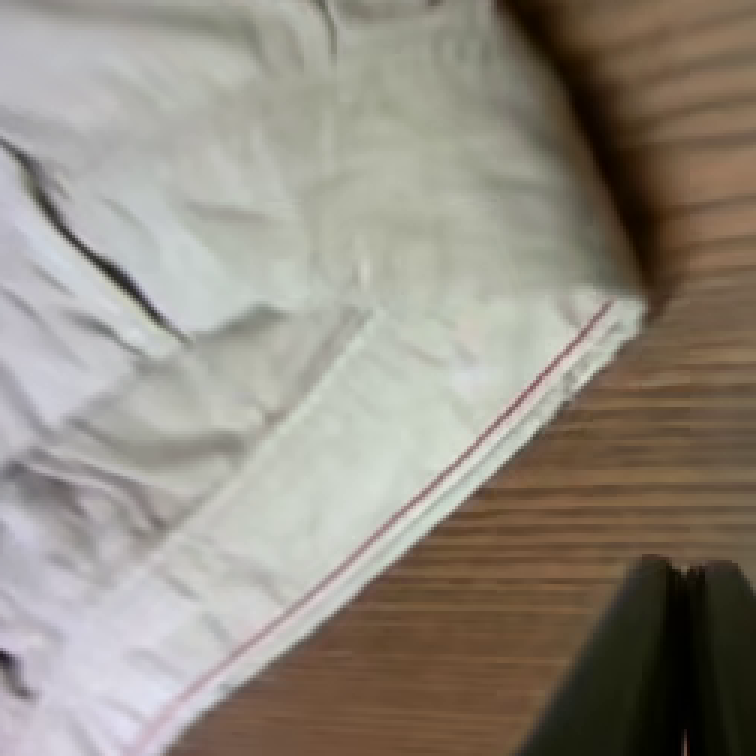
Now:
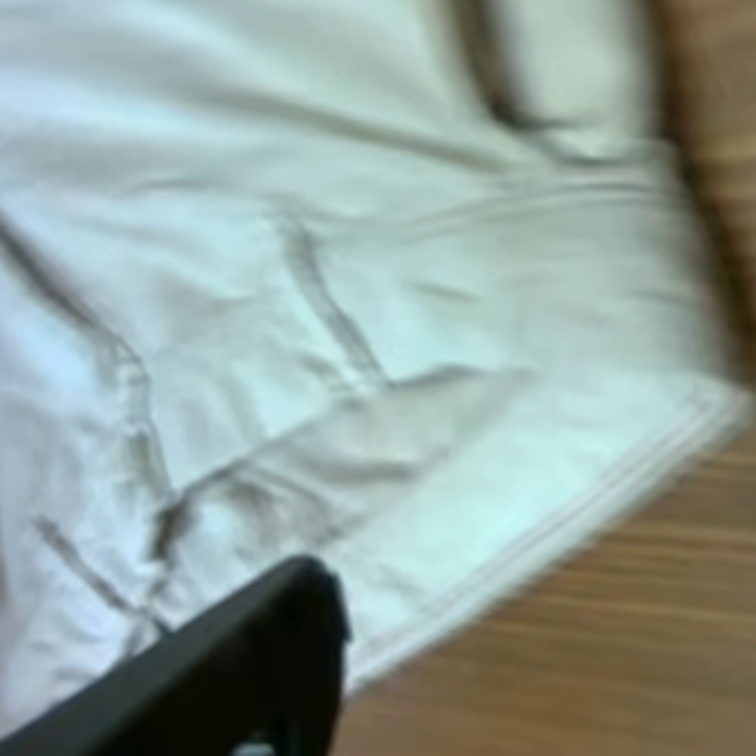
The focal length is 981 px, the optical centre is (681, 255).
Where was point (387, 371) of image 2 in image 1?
[177, 324]
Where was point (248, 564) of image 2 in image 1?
[67, 571]
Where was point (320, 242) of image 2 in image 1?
[51, 166]
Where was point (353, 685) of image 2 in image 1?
[222, 690]
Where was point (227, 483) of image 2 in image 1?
[22, 479]
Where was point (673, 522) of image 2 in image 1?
[575, 467]
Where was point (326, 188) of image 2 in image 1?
[45, 94]
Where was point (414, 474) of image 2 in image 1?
[244, 443]
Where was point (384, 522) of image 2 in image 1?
[219, 505]
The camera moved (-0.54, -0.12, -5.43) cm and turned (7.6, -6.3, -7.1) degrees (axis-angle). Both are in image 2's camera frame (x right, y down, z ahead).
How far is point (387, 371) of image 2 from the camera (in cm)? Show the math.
In image 1: (177, 324)
Lens distortion: small
Corrected for the turn = (177, 324) rotated by (-7.6, 6.3, 7.1) degrees = (288, 395)
Shift in x = 288 − 387 = -99 px
Pixels from centre = 288 − 681 = -393 px
Depth = (focal length × move right − pixels from centre × move ahead) ÷ shift = (981 × (-0.54) − (-393) × (-5.43)) ÷ (-99) = (-529.74 − 2133.99) ÷ (-99) = -2663.73 ÷ (-99) = 26.9 cm
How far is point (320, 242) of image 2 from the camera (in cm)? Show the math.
In image 1: (51, 166)
Lens distortion: small
Corrected for the turn = (51, 166) rotated by (-7.6, 6.3, 7.1) degrees = (204, 232)
Shift in x = 204 − 320 = -116 px
Pixels from centre = 204 − 681 = -477 px
Depth = (focal length × move right − pixels from centre × move ahead) ÷ shift = (981 × (-0.54) − (-477) × (-5.43)) ÷ (-116) = (-529.74 − 2590.11) ÷ (-116) = -3119.85 ÷ (-116) = 26.9 cm
